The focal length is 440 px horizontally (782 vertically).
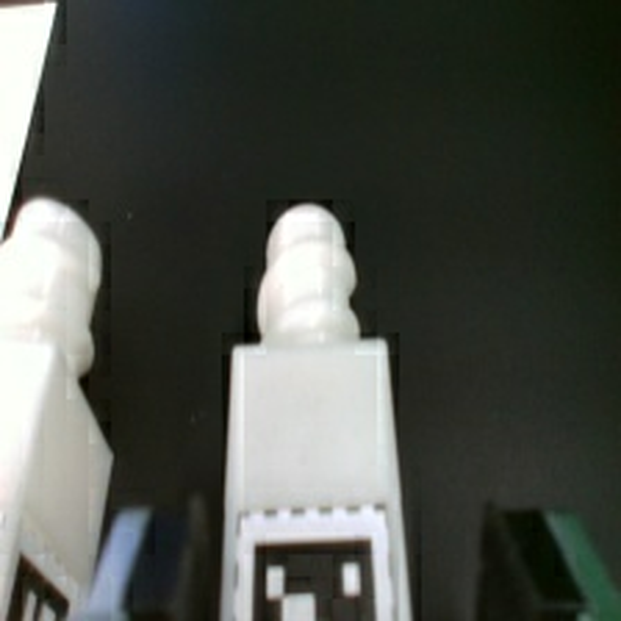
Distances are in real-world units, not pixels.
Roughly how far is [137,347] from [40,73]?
0.084m

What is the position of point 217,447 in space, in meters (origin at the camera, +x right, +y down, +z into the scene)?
(-0.025, 0.021, 0.114)

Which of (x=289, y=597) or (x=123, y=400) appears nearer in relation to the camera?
(x=289, y=597)

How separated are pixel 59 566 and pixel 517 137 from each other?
0.489 ft

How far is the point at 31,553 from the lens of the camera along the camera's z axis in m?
0.077

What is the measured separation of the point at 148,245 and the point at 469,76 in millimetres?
117

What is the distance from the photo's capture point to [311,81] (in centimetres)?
16.0

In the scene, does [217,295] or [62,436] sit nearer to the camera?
[62,436]

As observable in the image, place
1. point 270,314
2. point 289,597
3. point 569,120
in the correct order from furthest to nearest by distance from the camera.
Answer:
point 569,120
point 270,314
point 289,597

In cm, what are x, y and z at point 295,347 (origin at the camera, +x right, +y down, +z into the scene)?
(-0.4, 0.5, 8.9)

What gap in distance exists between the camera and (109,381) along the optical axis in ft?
0.391

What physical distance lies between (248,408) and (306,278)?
25 mm

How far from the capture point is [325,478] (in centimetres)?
8.0

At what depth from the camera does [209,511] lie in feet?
0.353

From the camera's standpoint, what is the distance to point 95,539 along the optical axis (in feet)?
0.326

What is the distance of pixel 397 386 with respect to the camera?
11.9cm

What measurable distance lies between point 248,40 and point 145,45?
0.127 feet

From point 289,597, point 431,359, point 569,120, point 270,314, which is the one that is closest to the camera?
point 289,597

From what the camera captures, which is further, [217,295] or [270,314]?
[217,295]

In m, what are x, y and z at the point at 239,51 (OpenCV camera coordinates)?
(-0.028, -0.054, 0.166)

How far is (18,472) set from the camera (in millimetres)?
77

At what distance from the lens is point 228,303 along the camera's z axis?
12.8 cm

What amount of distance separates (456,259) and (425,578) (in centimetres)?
5.6
